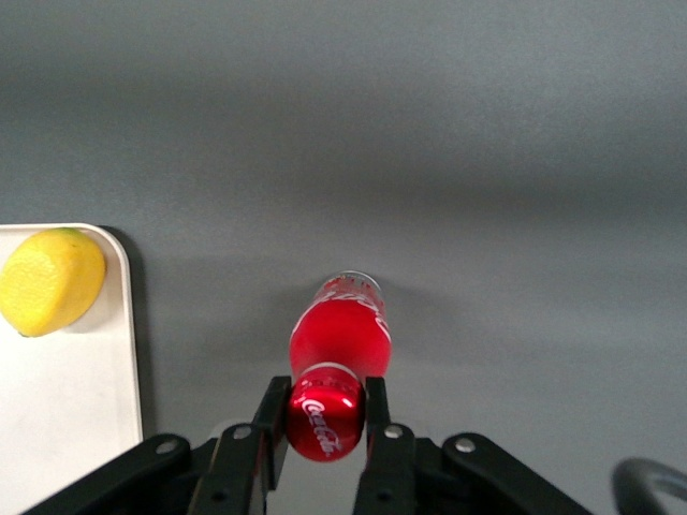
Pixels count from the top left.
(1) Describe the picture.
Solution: A black gripper holds a red Coca-Cola bottle over a grey surface, with a yellow lemon-like fruit on a white tray at the left.
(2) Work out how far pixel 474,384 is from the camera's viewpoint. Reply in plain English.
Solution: Pixel 474,384 appears at a camera distance of 317 mm.
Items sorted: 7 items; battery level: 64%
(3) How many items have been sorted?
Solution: 7 items
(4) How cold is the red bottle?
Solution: I can't tell its temperature from a photo.
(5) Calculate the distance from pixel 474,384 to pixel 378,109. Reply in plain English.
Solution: A straight line from pixel 474,384 to pixel 378,109 would be 220 mm long.
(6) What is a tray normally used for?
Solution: A tray is normally used for holding or carrying items such as food.
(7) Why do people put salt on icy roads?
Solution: Salt lowers the freezing point of water, which helps melt the ice.
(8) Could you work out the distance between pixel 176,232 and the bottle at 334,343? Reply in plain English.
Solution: The distance separating pixel 176,232 and the bottle at 334,343 is roughly 199 mm.
